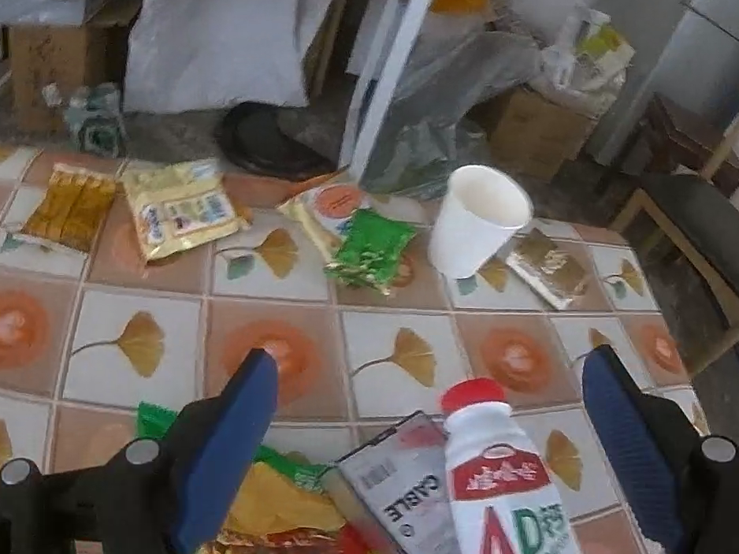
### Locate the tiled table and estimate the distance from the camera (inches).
x=60, y=329, 9.9 inches

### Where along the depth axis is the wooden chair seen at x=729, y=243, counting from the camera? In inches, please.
35.8 inches.

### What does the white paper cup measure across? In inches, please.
2.6 inches.

